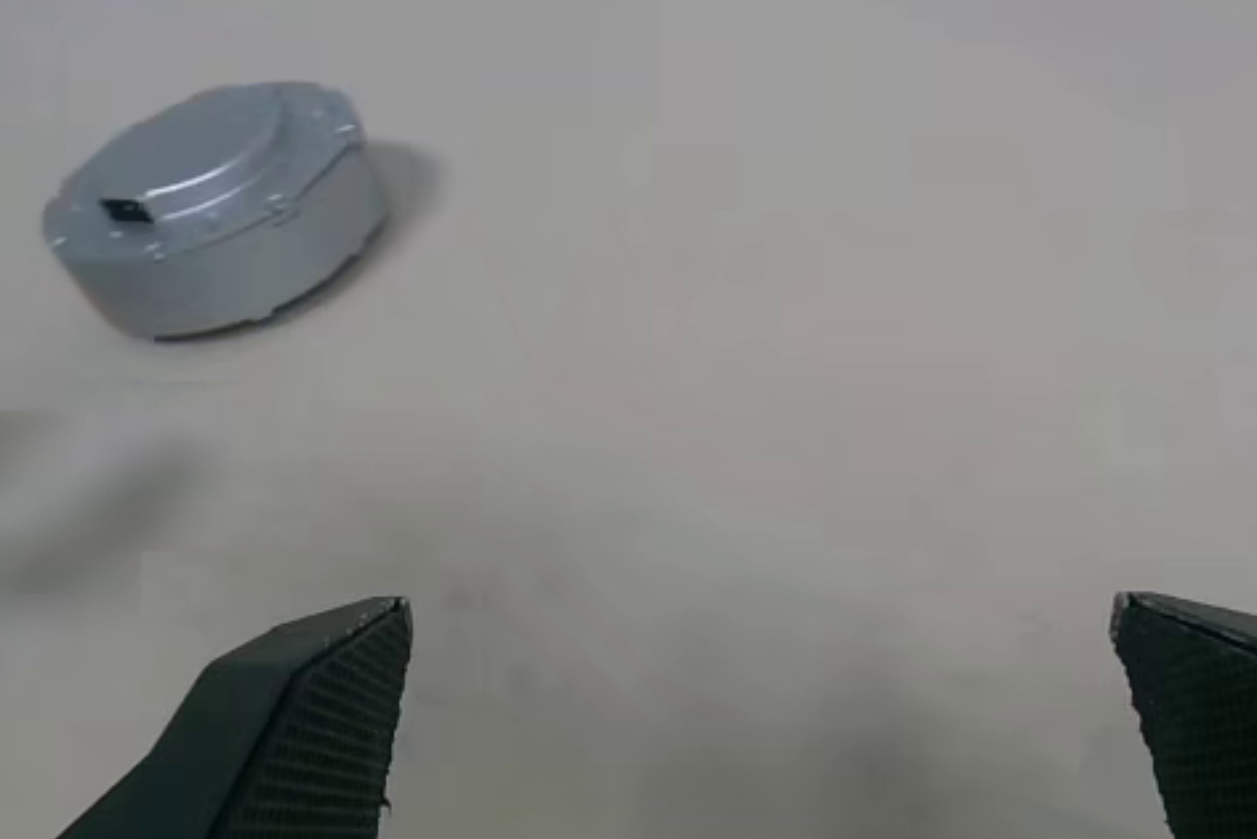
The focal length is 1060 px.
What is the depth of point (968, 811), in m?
0.163
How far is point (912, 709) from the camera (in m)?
0.177
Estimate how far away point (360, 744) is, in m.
0.088
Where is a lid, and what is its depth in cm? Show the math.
Pixel: (217, 203)
Edge pixels: (82, 287), (363, 135)
Apparent size = √((363 - 82)² + (287 - 135)²) = 319 px
True size ≈ 8.9 cm
Depth = focal length · true size / apparent size = 1060 · 8.9 / 319 = 29.6 cm
